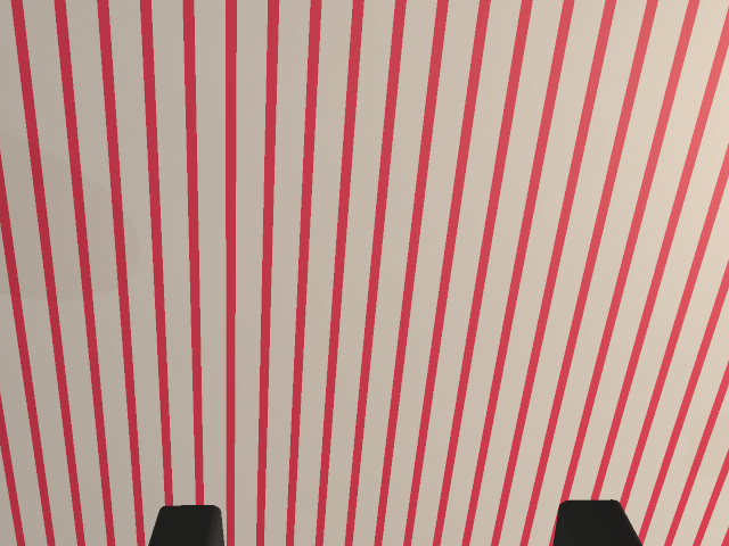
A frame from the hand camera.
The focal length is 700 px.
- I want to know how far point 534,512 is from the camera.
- 21.9 cm.
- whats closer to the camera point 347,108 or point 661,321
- Point 347,108.
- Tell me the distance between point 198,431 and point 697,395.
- 14.4 cm.
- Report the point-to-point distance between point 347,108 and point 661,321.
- 10.3 cm.
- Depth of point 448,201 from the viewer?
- 17.5 cm.
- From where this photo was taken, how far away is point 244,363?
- 19.1 cm.
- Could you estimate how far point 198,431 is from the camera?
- 20.0 cm.
